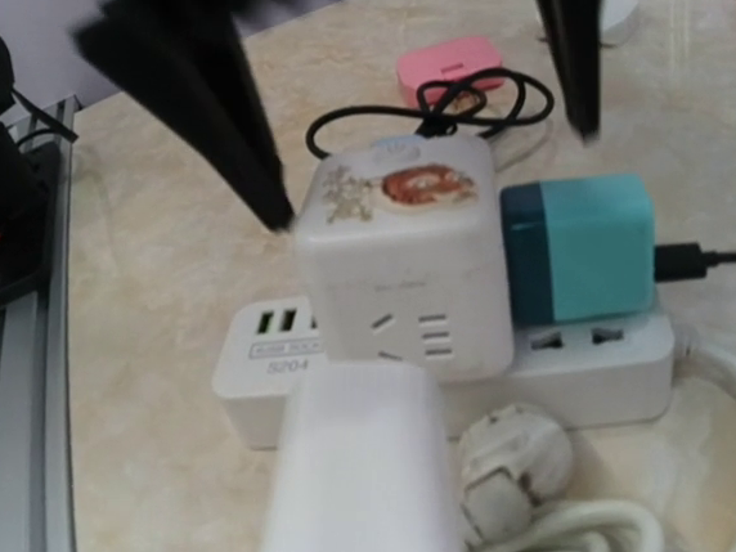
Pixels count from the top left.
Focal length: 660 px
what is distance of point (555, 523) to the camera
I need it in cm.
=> Somewhere near 17.8 centimetres.
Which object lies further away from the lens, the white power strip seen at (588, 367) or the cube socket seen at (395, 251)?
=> The white power strip, I'd say.
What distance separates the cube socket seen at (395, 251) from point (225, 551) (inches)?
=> I get 4.9 inches.
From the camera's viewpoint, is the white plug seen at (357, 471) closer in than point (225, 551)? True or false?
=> True
